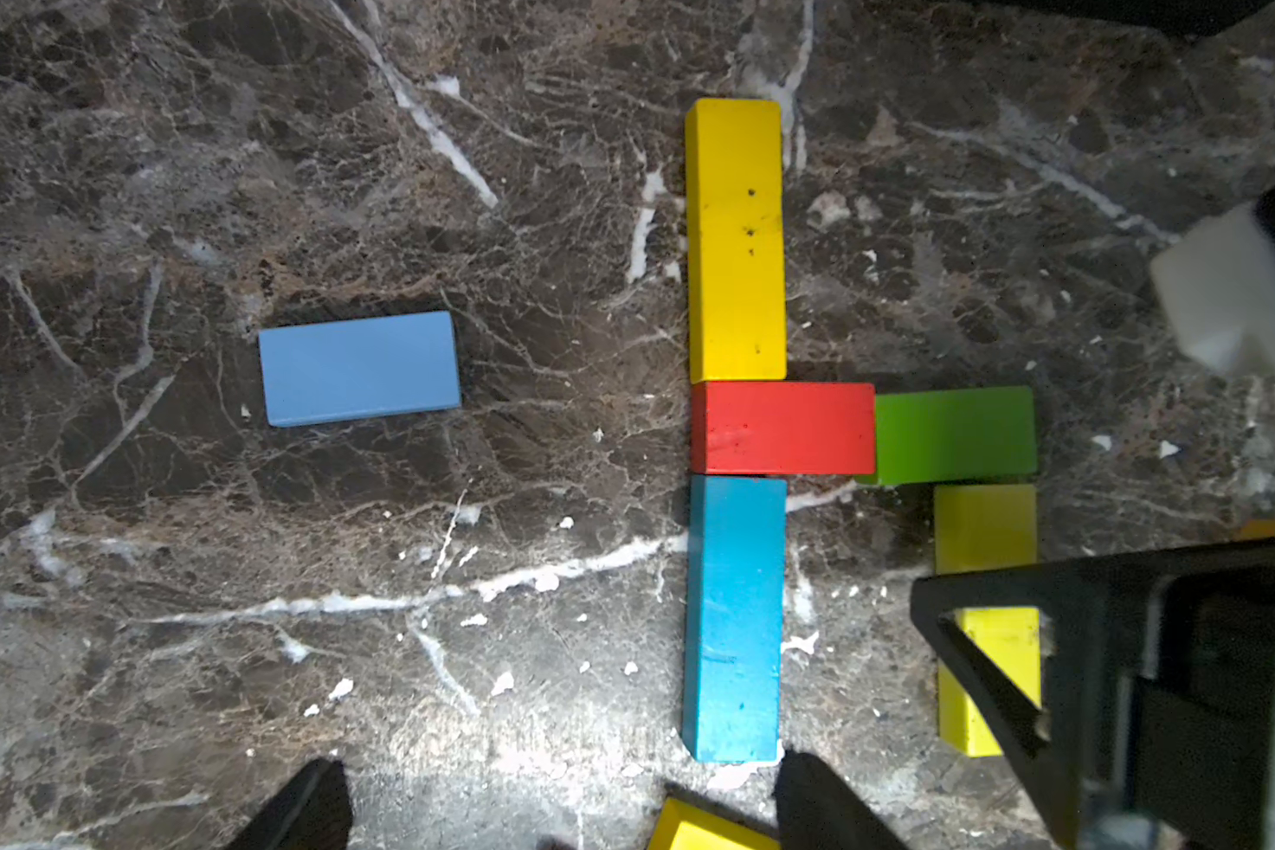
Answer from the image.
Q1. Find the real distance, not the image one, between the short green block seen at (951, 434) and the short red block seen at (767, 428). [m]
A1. 0.067 m.

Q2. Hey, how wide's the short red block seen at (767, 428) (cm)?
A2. 3.0 cm.

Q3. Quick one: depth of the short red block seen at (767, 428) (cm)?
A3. 19.6 cm.

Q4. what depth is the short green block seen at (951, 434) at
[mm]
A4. 202 mm.

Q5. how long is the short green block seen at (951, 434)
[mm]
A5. 58 mm.

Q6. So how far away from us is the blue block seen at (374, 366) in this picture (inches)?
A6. 7.3 in.

